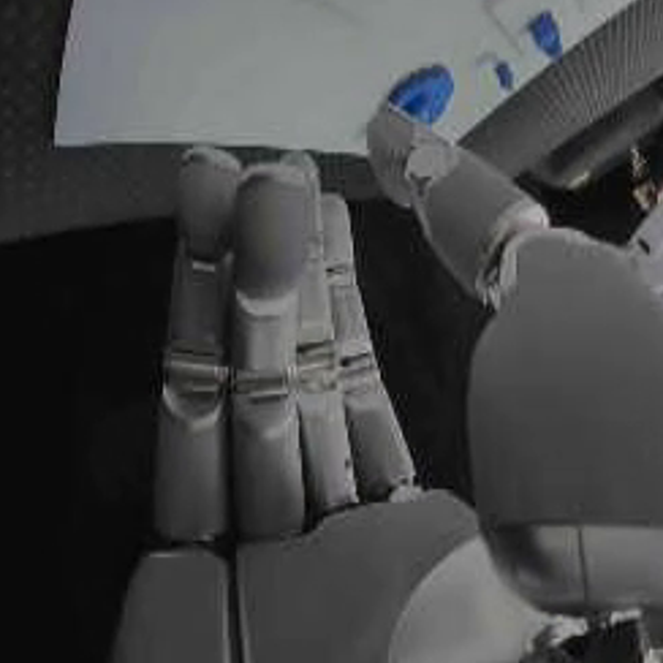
From this vantage point, how far off is the point at (297, 47) in inches?
Along the camera's viewing axis, the point at (297, 47) is 7.2 in out.

I'd like the distance from the camera to the point at (341, 52). In inches, please.
Seen from the camera, the point at (341, 52) lies at a depth of 7.8 in.

Can you tell how far the point at (196, 6) is from the camera in inches?
Relative to the camera, the point at (196, 6) sits at a depth of 5.3 in.

how far away is the point at (297, 47) from the point at (341, 52)
In inches, please.
The distance from the point at (341, 52) to the point at (297, 47) is 1.2 in.

Does the camera see the point at (134, 137) at a greater distance than the point at (343, 80)? Return a boolean.
false

Tell me whether the point at (142, 167) is closer to the camera than the point at (544, 115). Return a boolean.
true

